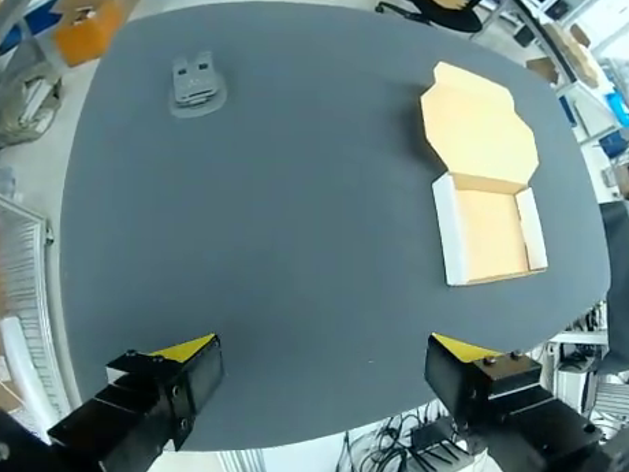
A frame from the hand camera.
1. I'm checking: point (x=219, y=242) further than 40 centimetres from the camera? Answer yes or no.
No
2. Note to self: check how much farther point (x=521, y=77) is from the camera than point (x=439, y=255). Reply in plain English.
The range offset of point (x=521, y=77) beyond point (x=439, y=255) is 18.8 centimetres.
3. Camera-to-phone stand at (x=198, y=85) range? Reply in plain English.
The phone stand at (x=198, y=85) lies at roughly 32.5 centimetres from the camera.
